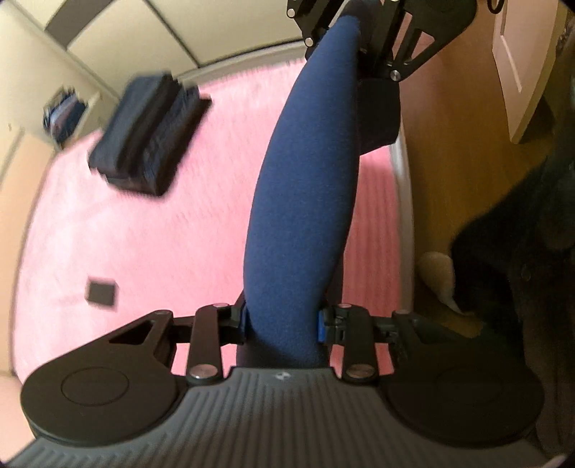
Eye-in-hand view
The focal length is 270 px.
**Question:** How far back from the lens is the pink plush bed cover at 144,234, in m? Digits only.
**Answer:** 0.643

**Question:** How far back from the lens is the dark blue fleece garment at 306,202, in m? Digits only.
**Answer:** 0.108

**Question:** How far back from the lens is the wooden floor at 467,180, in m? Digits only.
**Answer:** 0.962

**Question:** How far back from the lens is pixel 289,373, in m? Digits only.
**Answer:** 0.062

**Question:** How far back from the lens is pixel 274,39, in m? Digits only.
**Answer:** 1.374

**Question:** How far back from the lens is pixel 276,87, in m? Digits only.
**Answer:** 0.634

